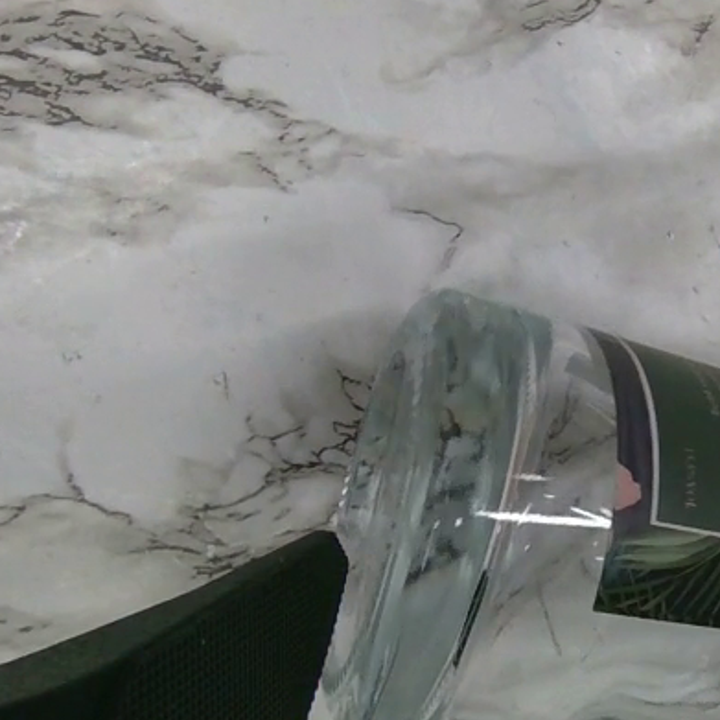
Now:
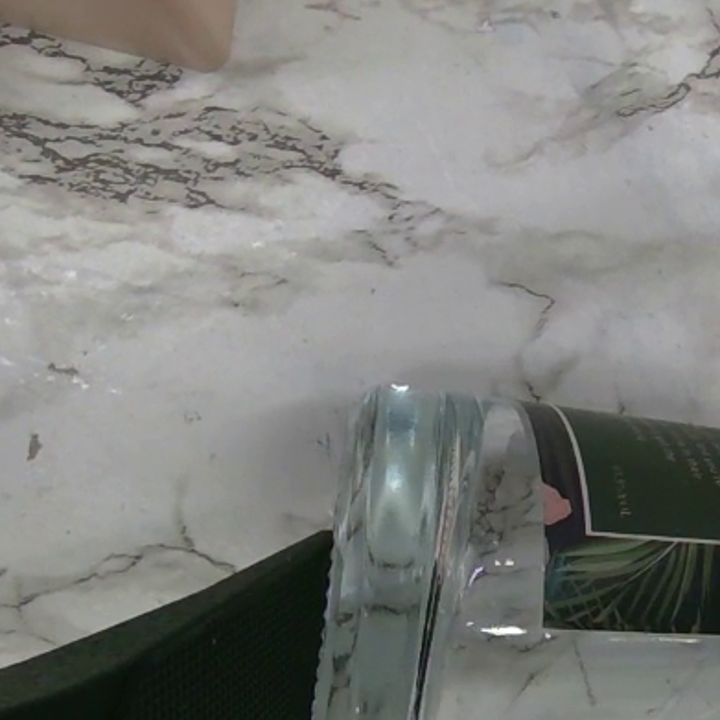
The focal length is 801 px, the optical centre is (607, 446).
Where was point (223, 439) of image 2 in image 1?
[109, 379]
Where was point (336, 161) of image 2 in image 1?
[216, 74]
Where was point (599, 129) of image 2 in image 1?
[504, 44]
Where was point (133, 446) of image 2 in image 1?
[7, 389]
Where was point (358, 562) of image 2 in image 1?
moved
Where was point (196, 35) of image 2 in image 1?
out of view
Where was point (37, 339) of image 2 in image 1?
out of view
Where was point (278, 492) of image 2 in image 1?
[174, 436]
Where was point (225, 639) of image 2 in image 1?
on the gripper
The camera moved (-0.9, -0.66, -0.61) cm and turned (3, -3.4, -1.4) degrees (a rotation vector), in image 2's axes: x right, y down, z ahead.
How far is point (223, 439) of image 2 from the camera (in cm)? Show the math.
Same point in image 1: (109, 379)
Lens distortion: small
Corrected for the turn = (109, 379) rotated by (-3, 3.4, 1.4) degrees = (175, 412)
Shift in x = 175 - 223 = -48 px
Pixels from centre = 175 - 607 = -432 px
Depth = (focal length · move right - pixels from centre · move ahead) / shift = (801 · (-0.9) - (-432) · (-0.61)) / (-48) = (-720.9 - 263.52) / (-48) = -984.42 / (-48) = 20.5 cm
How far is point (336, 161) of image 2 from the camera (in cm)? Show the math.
Same point in image 1: (216, 74)
Lens distortion: small
Corrected for the turn = (216, 74) rotated by (-3, 3.4, 1.4) degrees = (289, 124)
Shift in x = 289 - 336 = -47 px
Pixels from centre = 289 - 607 = -318 px
Depth = (focal length · move right - pixels from centre · move ahead) / shift = (801 · (-0.9) - (-318) · (-0.61)) / (-47) = (-720.9 - 193.98) / (-47) = -914.88 / (-47) = 19.5 cm
